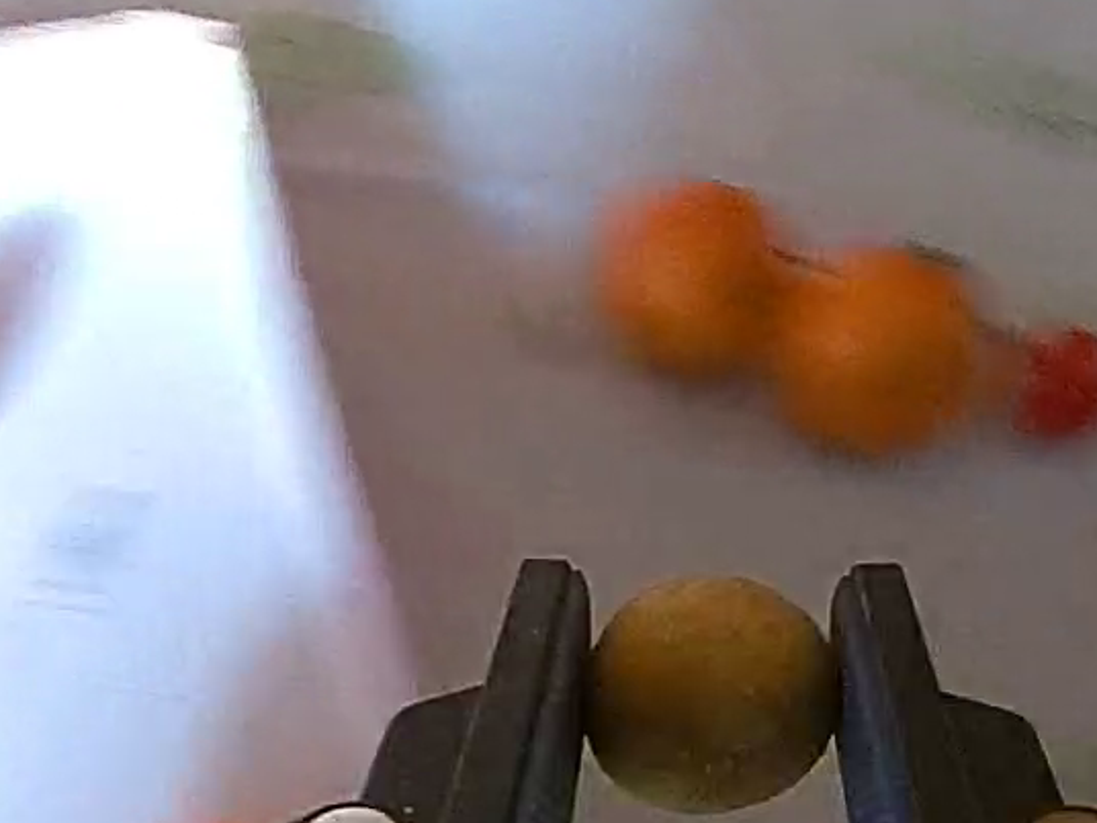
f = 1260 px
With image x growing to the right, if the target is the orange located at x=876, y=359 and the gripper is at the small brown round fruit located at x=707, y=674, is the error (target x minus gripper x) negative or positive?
Positive.
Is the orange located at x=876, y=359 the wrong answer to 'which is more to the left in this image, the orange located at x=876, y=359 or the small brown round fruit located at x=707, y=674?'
Yes.
